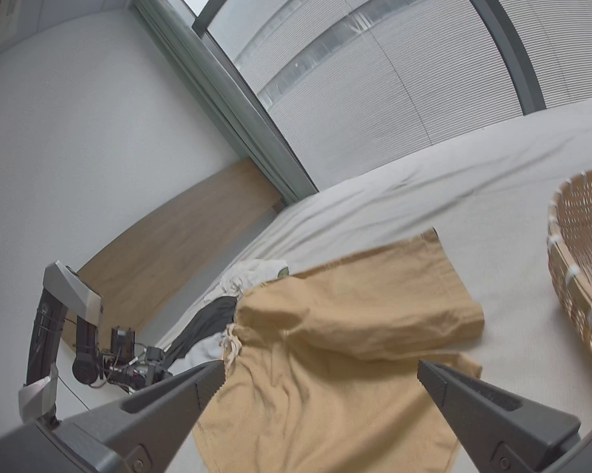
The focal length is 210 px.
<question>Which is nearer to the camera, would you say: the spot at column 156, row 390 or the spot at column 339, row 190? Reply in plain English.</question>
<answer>The spot at column 156, row 390 sits closer.</answer>
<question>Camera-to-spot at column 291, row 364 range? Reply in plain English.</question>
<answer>0.260m from the camera.</answer>
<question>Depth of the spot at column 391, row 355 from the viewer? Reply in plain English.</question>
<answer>The camera is 0.177m from the spot at column 391, row 355.</answer>
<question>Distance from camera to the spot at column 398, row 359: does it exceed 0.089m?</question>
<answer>Yes</answer>
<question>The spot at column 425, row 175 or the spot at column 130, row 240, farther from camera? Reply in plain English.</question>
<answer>The more distant is the spot at column 130, row 240.</answer>
